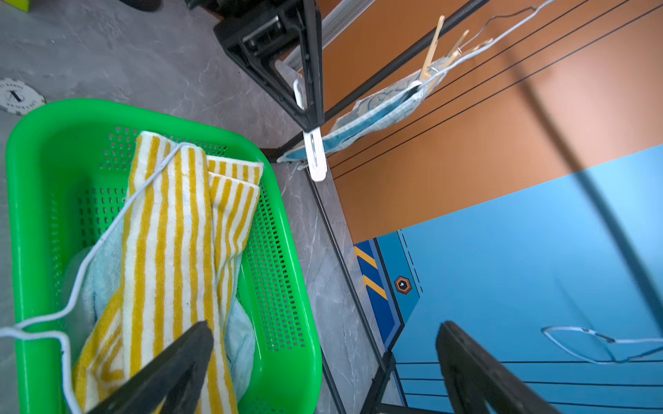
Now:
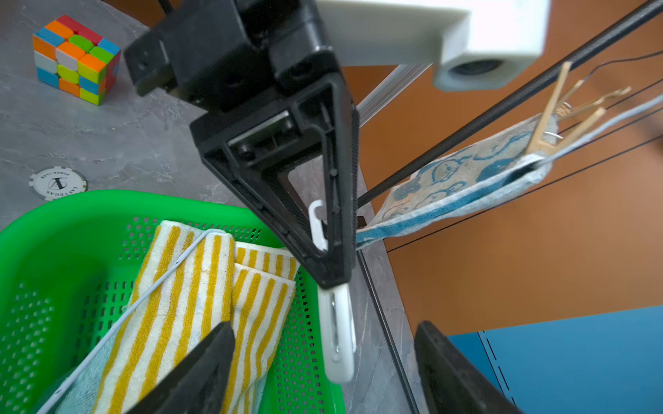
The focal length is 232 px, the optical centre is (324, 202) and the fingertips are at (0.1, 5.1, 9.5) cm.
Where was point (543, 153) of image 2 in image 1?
[424, 80]
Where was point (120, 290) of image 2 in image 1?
[106, 194]
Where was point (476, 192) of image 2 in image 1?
[385, 109]
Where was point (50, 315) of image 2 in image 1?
[55, 207]
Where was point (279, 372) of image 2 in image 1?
[251, 256]
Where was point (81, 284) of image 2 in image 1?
[73, 186]
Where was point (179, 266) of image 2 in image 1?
[163, 170]
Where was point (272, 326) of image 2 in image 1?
[244, 218]
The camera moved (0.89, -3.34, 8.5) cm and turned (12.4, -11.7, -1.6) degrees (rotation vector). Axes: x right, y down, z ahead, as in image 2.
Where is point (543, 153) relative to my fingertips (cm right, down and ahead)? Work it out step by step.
In image 1: (424, 80)
Lens distortion: small
Without the rotation = (424, 80) rotated by (-12.4, 11.7, 1.6) degrees = (477, 132)
Shift in x = 477 − 543 = -66 px
Pixels from centre = 477 − 324 = 153 px
Depth = (focal length × move right − pixels from centre × move ahead) / shift = (232 × 0.89 − 153 × 8.5) / (-66) = (206.48 − 1300.5) / (-66) = -1094.02 / (-66) = 16.6 cm
Right of the camera ≈ 15.7 cm
Down from the camera ≈ -3.2 cm
Offset = (right, down, depth) − fingertips = (15.7, -3.2, 16.6) − (0.1, 5.1, 9.5) = (15.6, -8.3, 7.1) cm
Is that point where the fingertips would close? no
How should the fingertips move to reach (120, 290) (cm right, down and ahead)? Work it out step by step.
In image 1: (106, 194)
Lens distortion: small
Without the rotation = (106, 194) rotated by (-12.4, 11.7, 1.6) degrees = (179, 238)
Shift in x = 179 − 120 = 59 px
Pixels from centre = 179 − 324 = -145 px
Depth = (focal length × move right − pixels from centre × move ahead) / shift = (232 × 0.89 − (-145) × 8.5) / 59 = (206.48 − (-1232.5)) / 59 = 1438.98 / 59 = 24.4 cm
Right of the camera ≈ -21.5 cm
Down from the camera ≈ 8.7 cm
Offset = (right, down, depth) − fingertips = (-21.5, 8.7, 24.4) − (0.1, 5.1, 9.5) = (-21.6, 3.6, 14.9) cm
Is that point where the fingertips would close? no
